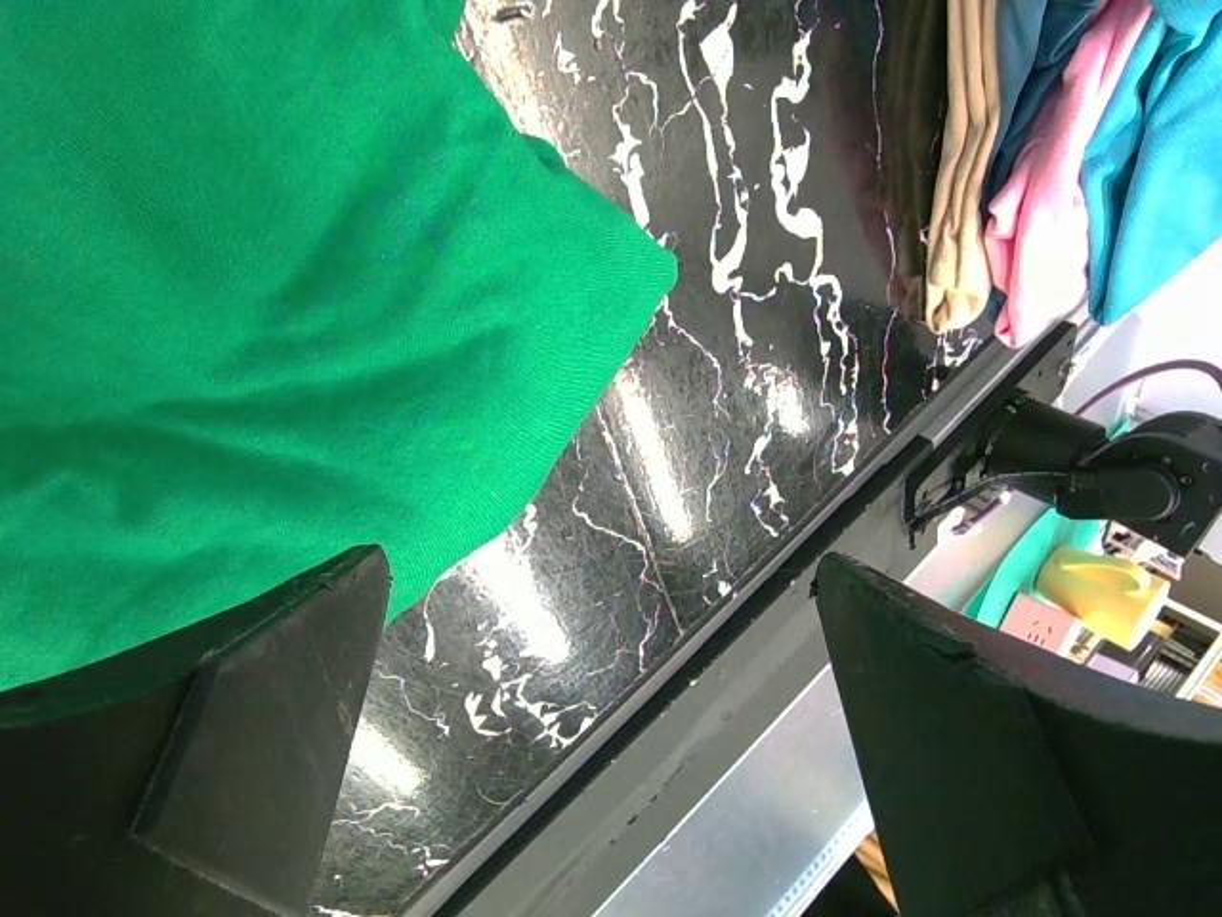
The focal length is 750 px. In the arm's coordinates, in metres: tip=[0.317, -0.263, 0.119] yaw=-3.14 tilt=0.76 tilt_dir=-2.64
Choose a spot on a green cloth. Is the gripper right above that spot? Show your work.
Green cloth: at (319, 310)
Going straight down, the gripper lands at: (456, 448)
Offset right in the picture ≈ -0.025 m
Offset up in the picture ≈ 0.039 m
Picture right, in the arm's axes = (cos(yaw), sin(yaw)) = (cos(-3.14), sin(-3.14)) = (-1.000, -0.002)
Picture up, in the arm's axes = (-sin(yaw), cos(yaw)) = (0.002, -1.000)
Move = offset right * picture right + offset up * picture up = -0.025 * (-1.000, -0.002) + 0.039 * (0.002, -1.000) = (0.025, -0.039) m
Goal = tip + move = (0.317, -0.263) + (0.025, -0.039) = (0.342, -0.302) m
Distance to move = sqrt(0.025^2 + (-0.039)^2) = 0.046 m
Lined up (within 0.02 m)? 0.046 >= 0.02, so no
